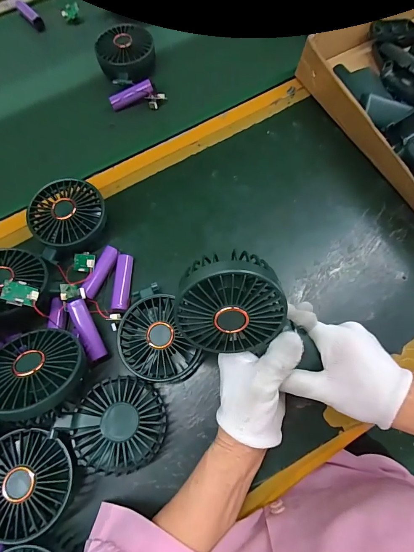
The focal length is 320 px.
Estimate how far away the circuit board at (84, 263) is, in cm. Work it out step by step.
Endpoints: (73, 262), (95, 262)
Actual span ≈ 2.6 cm
Apparent span = 95 - 73 = 22 px
Distance = focal length × actual span / apparent span = 320 × 2.6 / 22 = 37.8 cm
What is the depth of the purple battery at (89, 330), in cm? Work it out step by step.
Endpoints: (73, 300), (99, 359)
Actual span ≈ 6.8 cm
Apparent span = √((99 - 73)² + (359 - 300)²) = 64 px
Distance = focal length × actual span / apparent span = 320 × 6.8 / 64 = 34.0 cm
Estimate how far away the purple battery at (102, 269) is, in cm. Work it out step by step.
Endpoints: (115, 248), (86, 297)
Actual span ≈ 6.8 cm
Apparent span = √((115 - 86)² + (297 - 248)²) = 57 px
Distance = focal length × actual span / apparent span = 320 × 6.8 / 57 = 38.2 cm
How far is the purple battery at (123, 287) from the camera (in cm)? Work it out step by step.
Endpoints: (126, 254), (119, 313)
Actual span ≈ 7.0 cm
Apparent span = √((126 - 119)² + (313 - 254)²) = 59 px
Distance = focal length × actual span / apparent span = 320 × 7.0 / 59 = 38.0 cm
